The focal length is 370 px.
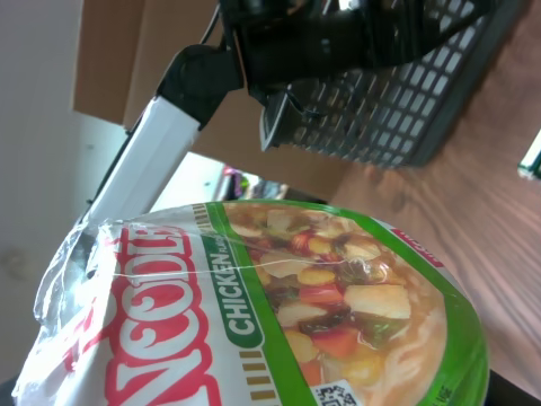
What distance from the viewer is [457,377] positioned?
0.222 feet

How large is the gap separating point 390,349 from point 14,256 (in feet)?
14.049

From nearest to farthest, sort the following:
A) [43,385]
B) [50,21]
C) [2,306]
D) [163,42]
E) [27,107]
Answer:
1. [43,385]
2. [163,42]
3. [50,21]
4. [27,107]
5. [2,306]

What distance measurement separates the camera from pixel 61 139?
3.082 m

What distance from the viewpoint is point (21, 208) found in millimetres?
3297

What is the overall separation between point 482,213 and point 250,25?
378 millimetres

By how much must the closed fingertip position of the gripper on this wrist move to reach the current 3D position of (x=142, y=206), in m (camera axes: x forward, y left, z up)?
(0.289, 0.133, 0.030)

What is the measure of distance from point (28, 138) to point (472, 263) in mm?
3526

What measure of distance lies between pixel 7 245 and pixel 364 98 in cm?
396.3

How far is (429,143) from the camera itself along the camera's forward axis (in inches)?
24.34

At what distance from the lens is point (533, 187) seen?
1.384ft

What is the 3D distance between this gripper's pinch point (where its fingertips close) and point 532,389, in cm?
39.5

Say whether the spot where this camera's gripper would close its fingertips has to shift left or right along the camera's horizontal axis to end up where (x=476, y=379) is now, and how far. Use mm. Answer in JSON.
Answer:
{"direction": "right", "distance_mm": 39}

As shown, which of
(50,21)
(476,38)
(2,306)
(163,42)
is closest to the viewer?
(476,38)

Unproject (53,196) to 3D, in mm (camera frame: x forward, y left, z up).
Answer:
(3283, 1989, 56)

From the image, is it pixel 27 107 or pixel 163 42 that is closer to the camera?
pixel 163 42

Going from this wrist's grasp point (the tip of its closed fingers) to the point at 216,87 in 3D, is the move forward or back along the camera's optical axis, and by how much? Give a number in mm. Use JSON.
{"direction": "forward", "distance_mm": 240}

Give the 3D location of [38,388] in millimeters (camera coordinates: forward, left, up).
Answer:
(60, 39, -31)

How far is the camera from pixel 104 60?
0.921 metres

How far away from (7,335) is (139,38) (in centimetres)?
423.3

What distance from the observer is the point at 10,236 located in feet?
11.145

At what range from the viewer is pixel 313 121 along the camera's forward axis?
58.0 cm

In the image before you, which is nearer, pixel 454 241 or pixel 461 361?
pixel 461 361

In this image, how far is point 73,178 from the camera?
3.239m

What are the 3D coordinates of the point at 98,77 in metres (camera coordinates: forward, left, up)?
(0.941, 0.451, 0.330)

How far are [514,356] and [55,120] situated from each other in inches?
135.80

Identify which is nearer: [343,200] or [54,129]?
[343,200]
